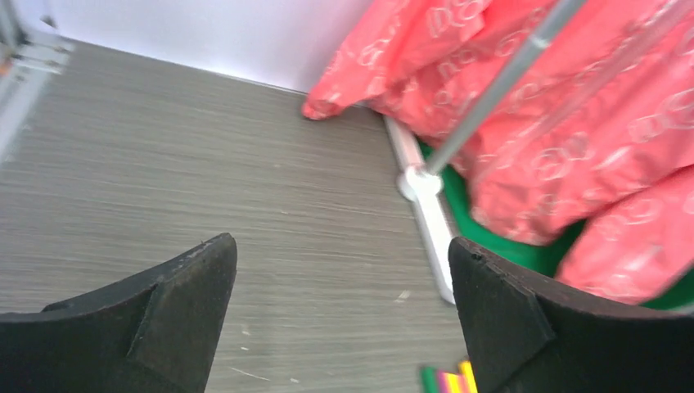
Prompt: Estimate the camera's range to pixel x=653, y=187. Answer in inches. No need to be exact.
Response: 16

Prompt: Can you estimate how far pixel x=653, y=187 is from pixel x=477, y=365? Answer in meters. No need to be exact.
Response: 0.44

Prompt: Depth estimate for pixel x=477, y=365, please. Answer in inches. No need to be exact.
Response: 5

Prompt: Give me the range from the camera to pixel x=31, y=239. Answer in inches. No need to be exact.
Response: 13

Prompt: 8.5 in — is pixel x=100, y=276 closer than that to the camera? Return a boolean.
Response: False

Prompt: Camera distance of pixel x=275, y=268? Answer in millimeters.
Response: 388

